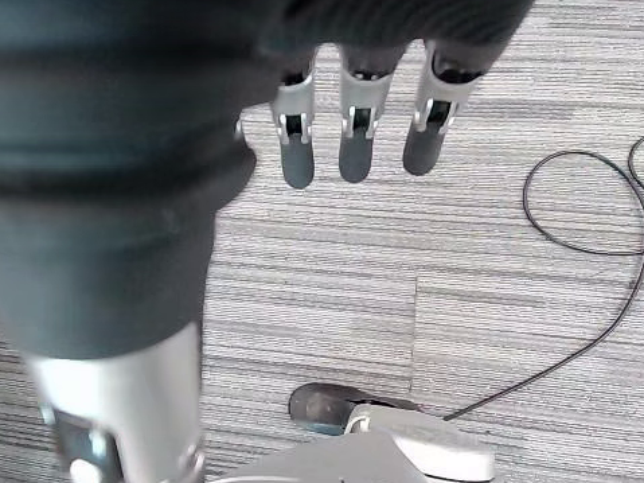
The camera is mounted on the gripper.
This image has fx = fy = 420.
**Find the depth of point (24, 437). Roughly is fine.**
56 centimetres

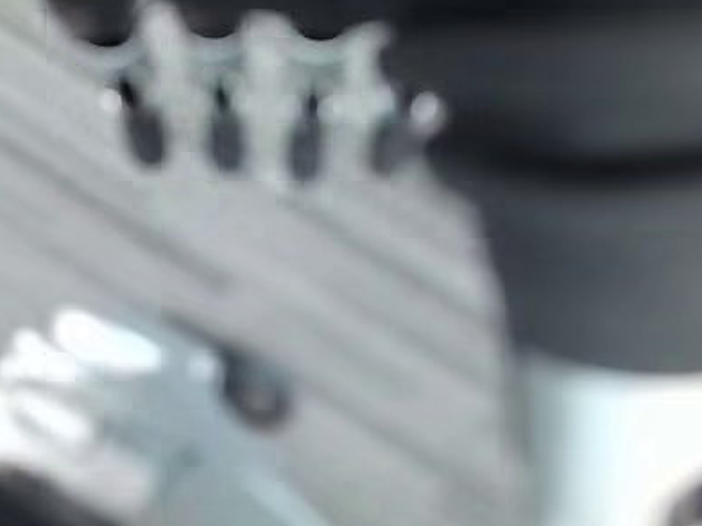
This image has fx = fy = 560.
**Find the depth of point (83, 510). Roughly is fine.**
17 centimetres

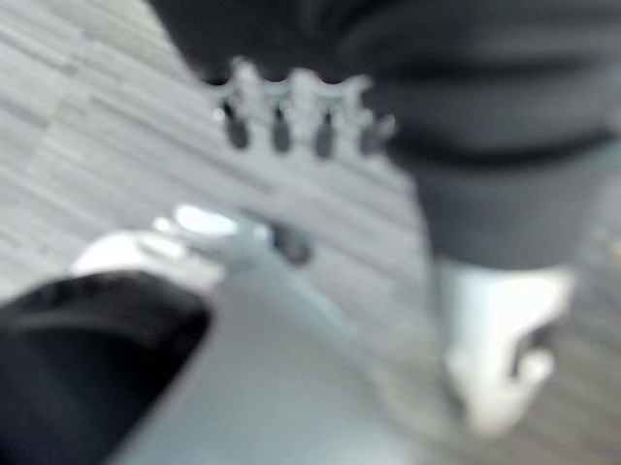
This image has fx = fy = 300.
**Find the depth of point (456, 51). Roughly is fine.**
9 centimetres

